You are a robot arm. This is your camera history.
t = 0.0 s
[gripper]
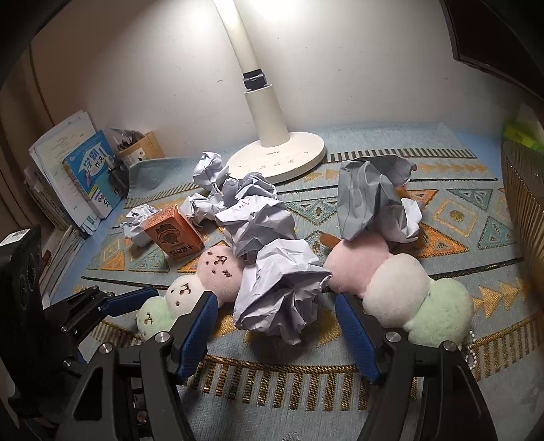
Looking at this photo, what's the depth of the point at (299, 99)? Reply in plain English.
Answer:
I'd estimate 0.330 m.
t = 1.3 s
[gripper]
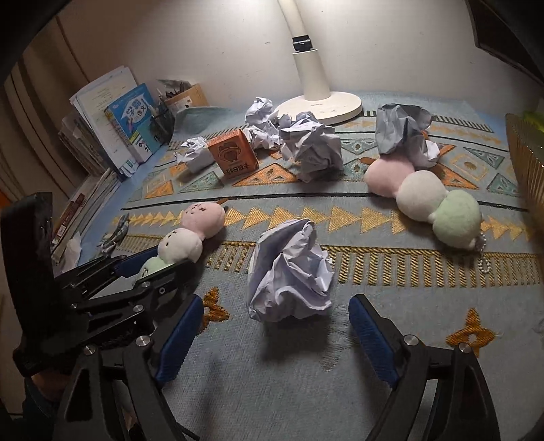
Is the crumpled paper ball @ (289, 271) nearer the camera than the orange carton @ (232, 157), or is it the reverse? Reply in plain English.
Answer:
The nearer one is the crumpled paper ball.
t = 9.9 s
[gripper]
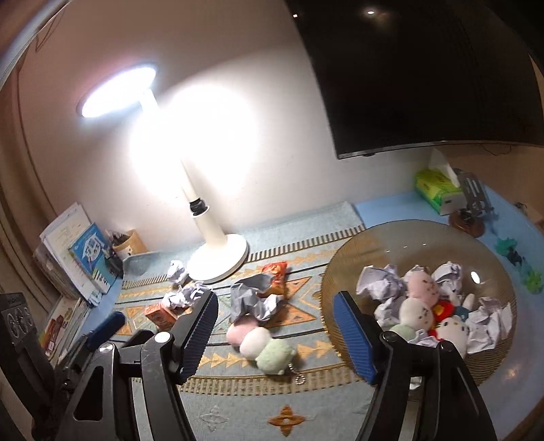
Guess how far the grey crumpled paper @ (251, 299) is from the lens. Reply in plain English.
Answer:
0.278 m or so.
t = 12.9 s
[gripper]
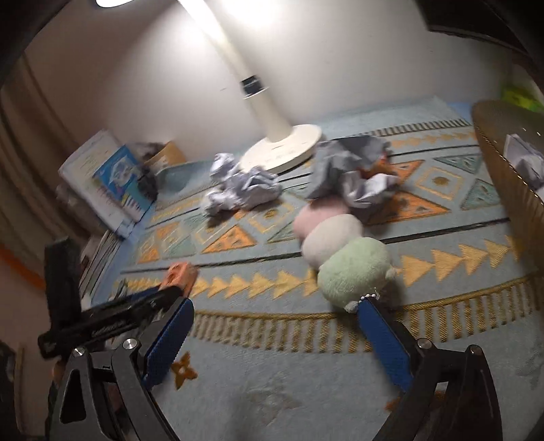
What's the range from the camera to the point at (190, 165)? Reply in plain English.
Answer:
That's 0.482 m.
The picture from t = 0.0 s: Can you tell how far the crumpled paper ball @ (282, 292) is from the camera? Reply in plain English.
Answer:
About 0.105 m.
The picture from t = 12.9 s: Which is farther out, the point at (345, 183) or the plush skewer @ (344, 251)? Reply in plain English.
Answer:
Farther: the point at (345, 183)
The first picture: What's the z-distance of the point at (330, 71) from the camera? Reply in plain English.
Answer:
The camera is 0.285 m from the point at (330, 71).
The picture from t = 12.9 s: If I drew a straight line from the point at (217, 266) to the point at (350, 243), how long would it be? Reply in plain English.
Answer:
Just about 0.160 m.
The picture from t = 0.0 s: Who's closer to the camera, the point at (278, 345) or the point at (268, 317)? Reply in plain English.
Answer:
Closer: the point at (268, 317)
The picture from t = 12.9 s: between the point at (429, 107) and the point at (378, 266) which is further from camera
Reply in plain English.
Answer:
The point at (429, 107), I'd say.
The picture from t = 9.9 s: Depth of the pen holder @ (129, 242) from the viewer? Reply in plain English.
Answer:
I'd estimate 0.508 m.
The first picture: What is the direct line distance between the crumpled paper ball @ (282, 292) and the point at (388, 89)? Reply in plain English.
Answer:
~0.381 m
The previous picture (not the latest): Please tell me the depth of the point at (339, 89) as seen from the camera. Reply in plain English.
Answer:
Roughly 0.287 m.
